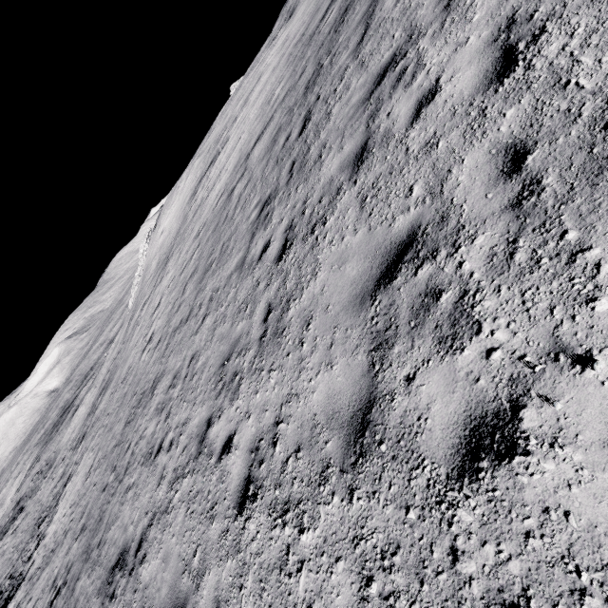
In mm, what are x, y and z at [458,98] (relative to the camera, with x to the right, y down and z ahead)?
(1798, -2396, 3541)

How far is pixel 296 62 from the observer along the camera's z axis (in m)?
12.8

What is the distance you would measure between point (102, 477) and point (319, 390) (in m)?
14.1

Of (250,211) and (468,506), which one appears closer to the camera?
(468,506)

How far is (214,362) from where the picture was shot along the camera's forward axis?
6969mm

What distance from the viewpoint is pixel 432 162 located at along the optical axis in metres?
3.49

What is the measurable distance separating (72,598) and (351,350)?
42.5 feet

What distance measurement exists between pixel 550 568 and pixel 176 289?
1586 cm

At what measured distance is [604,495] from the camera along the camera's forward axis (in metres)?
1.54

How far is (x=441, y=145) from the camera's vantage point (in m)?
3.48

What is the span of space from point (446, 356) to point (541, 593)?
1.41 m

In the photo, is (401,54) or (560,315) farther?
(401,54)

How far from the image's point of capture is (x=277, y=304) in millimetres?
5398

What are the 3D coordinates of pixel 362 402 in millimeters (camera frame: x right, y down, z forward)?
(581, 978, 3023)

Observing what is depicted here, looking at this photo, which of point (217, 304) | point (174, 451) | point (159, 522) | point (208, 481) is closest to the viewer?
point (208, 481)

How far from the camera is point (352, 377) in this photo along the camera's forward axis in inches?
128

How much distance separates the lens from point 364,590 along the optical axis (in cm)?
233

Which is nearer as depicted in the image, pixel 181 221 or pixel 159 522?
pixel 159 522

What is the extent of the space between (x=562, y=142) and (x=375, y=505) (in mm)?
3261

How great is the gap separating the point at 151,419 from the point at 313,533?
853cm

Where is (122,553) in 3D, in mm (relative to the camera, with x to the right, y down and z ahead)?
(-4348, 5960, 7266)

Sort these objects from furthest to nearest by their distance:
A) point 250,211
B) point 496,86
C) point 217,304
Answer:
1. point 250,211
2. point 217,304
3. point 496,86

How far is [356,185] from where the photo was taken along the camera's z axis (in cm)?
469
